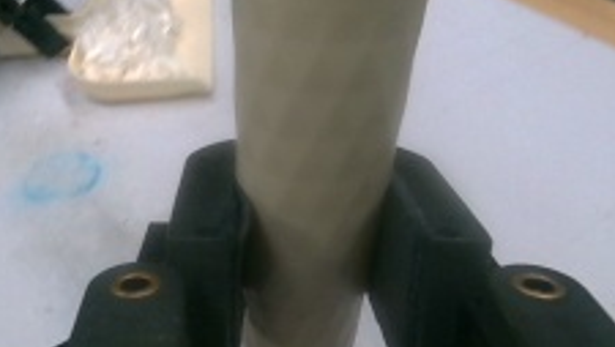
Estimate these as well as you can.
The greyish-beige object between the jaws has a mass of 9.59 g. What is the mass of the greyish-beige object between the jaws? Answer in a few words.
9.59 g
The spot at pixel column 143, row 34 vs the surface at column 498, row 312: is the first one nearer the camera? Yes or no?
No
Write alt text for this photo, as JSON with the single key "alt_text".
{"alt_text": "A greyish-beige column between two dark gripper jaws, above a pale surface with a faint blue mark."}
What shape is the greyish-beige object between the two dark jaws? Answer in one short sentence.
It is a rounded column that narrows towards the bottom of the photo.
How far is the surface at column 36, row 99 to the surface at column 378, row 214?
Estimated: 15.7 inches.
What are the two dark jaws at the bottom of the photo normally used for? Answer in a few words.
Gripping and holding things
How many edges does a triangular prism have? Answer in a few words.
Nine edges
